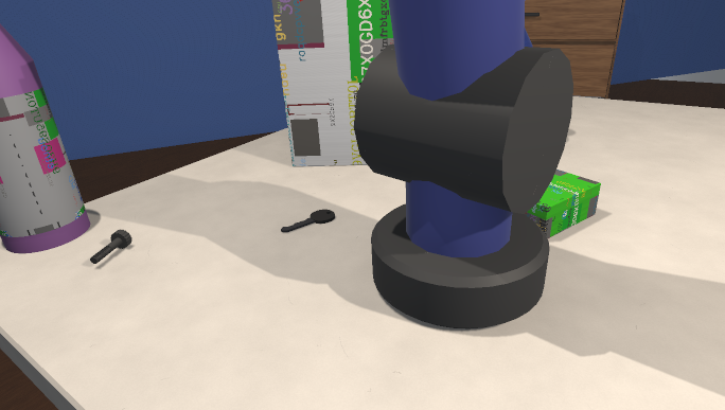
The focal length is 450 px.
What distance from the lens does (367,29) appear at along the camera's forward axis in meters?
0.430

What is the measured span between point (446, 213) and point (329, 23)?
0.871 feet

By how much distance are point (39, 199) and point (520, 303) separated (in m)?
0.352

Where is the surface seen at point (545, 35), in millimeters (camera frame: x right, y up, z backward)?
(612, 567, -1516)

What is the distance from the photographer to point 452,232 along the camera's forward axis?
0.252 meters

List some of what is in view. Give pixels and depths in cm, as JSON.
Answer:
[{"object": "bolt", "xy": [118, 242], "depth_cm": 34.8}, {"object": "key", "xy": [314, 217], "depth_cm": 38.1}, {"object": "bottle", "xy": [0, 118], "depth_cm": 31.5}]

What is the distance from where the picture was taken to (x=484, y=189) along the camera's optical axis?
0.713 feet

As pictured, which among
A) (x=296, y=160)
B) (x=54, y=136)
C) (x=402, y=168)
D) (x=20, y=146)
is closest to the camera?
(x=402, y=168)

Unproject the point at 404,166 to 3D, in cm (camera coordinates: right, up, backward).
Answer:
(2.3, 2.1, -24.6)

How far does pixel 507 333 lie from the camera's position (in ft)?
0.826

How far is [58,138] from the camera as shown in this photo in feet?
1.174

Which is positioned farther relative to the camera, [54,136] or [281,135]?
[281,135]

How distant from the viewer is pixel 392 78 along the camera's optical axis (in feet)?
0.784

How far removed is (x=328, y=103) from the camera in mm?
464

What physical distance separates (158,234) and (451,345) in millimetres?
256

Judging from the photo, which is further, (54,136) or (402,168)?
(54,136)

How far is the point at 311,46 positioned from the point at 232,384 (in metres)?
0.324

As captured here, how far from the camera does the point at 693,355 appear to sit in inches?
9.09
